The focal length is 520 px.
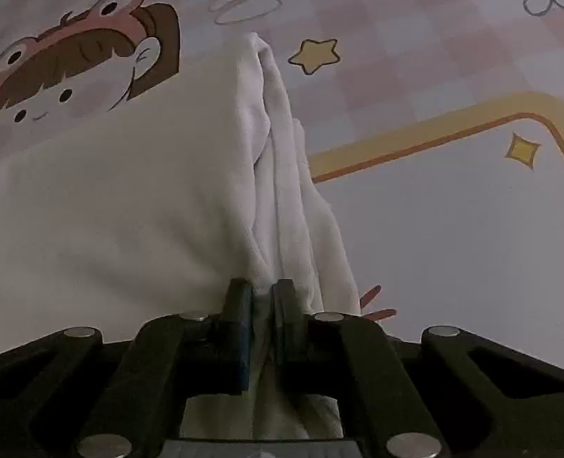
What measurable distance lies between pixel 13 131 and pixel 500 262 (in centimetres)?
27.9

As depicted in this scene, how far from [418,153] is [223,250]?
93 millimetres

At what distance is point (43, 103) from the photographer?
11.69 inches

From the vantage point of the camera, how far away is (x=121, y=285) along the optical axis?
15.8 centimetres

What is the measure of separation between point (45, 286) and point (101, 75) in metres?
0.17

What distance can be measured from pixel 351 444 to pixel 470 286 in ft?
0.39

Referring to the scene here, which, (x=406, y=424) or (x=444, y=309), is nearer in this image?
(x=406, y=424)

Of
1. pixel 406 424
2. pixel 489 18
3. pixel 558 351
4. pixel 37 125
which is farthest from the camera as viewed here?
pixel 37 125

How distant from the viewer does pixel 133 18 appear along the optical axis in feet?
1.04

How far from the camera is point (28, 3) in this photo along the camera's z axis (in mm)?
394

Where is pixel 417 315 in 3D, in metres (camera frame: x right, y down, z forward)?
(0.044, 0.029, 0.167)

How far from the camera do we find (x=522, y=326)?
6.05 inches

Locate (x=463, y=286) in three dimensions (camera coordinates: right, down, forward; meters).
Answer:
(0.060, 0.020, 0.167)

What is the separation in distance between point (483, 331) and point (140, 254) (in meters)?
0.11

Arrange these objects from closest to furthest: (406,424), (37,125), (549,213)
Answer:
(406,424)
(549,213)
(37,125)

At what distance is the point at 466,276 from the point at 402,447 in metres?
0.12

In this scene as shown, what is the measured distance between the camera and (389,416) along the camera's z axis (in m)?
0.07

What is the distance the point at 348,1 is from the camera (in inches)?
10.17

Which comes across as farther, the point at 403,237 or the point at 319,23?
the point at 319,23

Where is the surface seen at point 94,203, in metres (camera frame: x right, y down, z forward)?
(-0.063, -0.008, 0.170)

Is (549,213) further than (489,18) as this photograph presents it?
No

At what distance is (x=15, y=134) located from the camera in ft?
0.95

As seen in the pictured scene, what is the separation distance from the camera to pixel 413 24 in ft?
0.77
